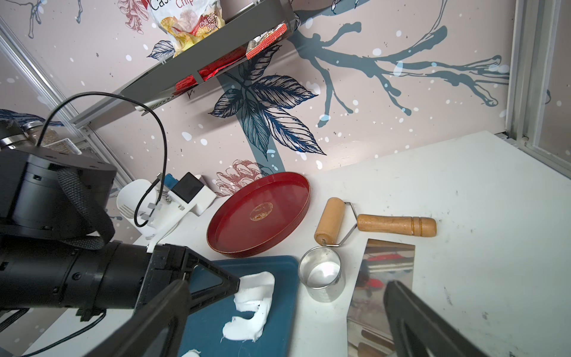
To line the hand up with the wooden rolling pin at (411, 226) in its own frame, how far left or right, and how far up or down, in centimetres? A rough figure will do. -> 19 centimetres to the right, 12 centimetres down
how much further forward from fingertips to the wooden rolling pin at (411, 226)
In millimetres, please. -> 187 millimetres
